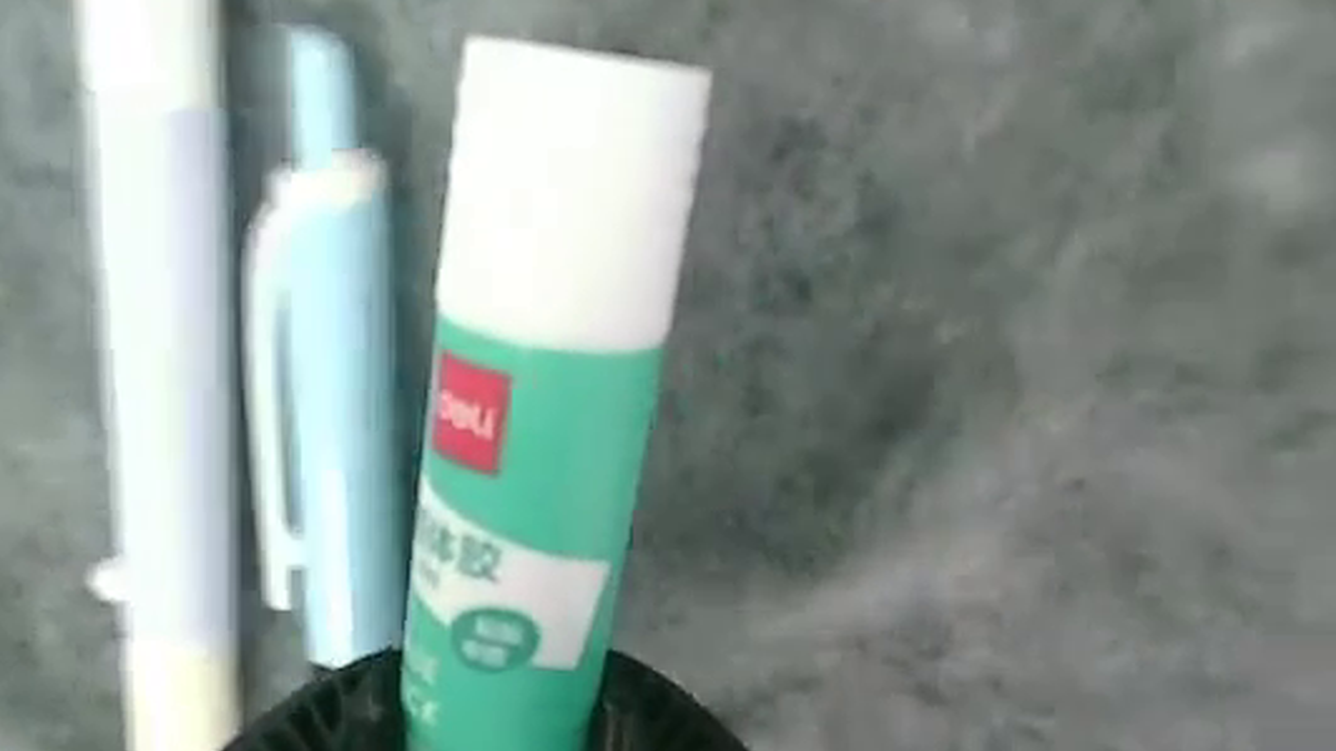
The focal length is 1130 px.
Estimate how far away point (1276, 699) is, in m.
0.141
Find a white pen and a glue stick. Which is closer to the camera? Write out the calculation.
White pen: at (159, 335), depth ≈ 12.1 cm
Glue stick: at (533, 463), depth ≈ 10.1 cm
Compare the depths: 10.1 < 12.1
Closer: glue stick
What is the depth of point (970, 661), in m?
0.140
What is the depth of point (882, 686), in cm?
14.2
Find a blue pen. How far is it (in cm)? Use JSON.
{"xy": [335, 435], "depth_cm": 12.7}
